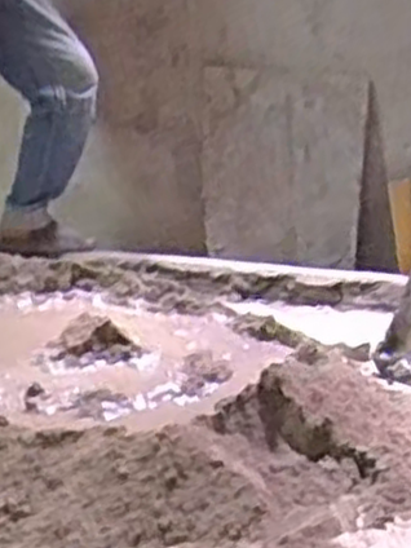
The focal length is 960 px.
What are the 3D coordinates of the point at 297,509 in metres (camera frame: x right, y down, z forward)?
(0.129, 0.330, 1.311)

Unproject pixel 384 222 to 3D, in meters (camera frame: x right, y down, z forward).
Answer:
(0.450, -0.128, 2.391)

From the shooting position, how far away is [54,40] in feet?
7.62

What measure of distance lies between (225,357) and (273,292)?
59.6 cm

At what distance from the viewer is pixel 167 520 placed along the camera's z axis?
1.26 meters

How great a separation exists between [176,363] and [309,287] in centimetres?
68.1

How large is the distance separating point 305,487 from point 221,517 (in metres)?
0.15

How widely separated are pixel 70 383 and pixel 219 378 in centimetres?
25.3

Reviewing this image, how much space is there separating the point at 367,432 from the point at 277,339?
358 millimetres

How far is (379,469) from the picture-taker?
1.41 metres

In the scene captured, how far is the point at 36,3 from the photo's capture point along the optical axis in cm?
231.2

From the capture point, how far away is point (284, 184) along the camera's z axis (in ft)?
8.00

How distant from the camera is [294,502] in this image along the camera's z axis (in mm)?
1326

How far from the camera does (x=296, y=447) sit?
1.42 meters

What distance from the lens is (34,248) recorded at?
2410 millimetres

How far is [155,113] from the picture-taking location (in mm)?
2508

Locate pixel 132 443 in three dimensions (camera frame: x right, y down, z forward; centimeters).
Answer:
(-10.1, 23.7, 133.2)
